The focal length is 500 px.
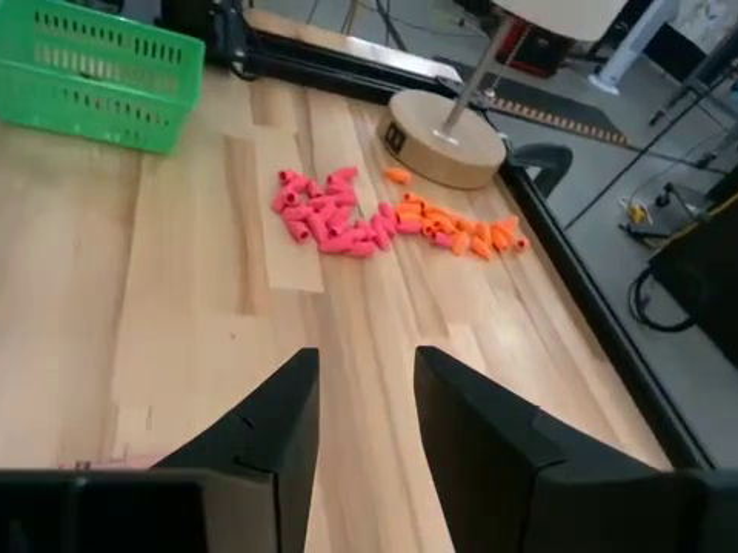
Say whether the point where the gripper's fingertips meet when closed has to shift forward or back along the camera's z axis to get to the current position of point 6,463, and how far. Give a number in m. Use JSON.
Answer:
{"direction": "forward", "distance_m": 0.102}

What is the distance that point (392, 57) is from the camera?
692 millimetres

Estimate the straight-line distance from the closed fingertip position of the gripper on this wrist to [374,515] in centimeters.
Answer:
19.2

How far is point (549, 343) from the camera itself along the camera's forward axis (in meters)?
0.42

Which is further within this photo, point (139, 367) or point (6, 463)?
point (139, 367)

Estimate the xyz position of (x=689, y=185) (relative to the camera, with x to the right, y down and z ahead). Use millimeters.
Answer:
(2017, -578, 3313)

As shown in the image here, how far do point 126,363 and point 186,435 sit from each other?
0.177 ft

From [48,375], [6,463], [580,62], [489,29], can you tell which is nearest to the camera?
[6,463]

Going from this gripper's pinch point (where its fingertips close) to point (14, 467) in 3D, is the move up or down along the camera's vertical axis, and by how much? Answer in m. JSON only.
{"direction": "down", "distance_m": 0.068}

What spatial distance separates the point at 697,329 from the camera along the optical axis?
218.6 cm

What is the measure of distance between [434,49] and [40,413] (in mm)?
3569

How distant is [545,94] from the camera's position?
3.52 m

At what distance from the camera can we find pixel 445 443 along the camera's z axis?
8.9 cm

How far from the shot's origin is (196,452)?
0.06 meters

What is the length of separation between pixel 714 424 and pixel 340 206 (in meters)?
1.92

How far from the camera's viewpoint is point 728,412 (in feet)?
6.17

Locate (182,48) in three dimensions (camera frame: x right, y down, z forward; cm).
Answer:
(-16.6, -20.3, 43.0)

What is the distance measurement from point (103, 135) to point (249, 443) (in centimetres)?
38.3

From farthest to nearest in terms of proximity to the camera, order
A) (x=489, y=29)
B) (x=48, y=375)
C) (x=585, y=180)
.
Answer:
(x=489, y=29) → (x=585, y=180) → (x=48, y=375)

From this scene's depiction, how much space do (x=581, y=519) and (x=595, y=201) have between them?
2856 mm

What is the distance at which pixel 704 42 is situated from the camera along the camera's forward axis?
4.24 meters

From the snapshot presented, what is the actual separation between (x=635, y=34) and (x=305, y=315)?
4529 millimetres

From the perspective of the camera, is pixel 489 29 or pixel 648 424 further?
pixel 489 29

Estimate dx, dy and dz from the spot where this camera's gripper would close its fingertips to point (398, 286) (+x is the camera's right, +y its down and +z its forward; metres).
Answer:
(0.022, -0.011, 0.289)

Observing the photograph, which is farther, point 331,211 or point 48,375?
point 331,211

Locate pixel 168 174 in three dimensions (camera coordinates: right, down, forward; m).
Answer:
(-0.158, -0.080, 0.380)

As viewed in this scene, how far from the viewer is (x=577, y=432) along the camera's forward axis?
7.1 centimetres
